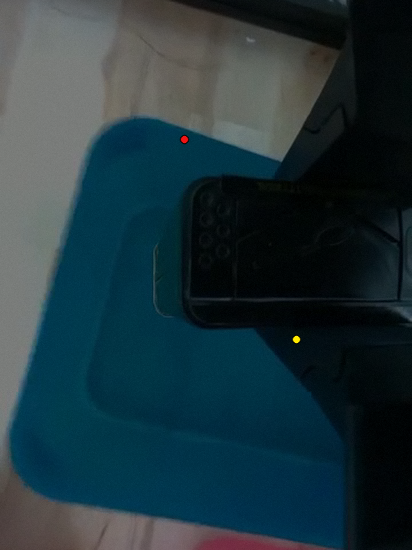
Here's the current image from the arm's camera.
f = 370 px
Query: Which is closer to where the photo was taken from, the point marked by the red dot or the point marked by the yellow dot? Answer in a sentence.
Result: It's the point marked by the yellow dot.
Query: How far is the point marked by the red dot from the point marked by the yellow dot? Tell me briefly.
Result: approx 8.7 cm
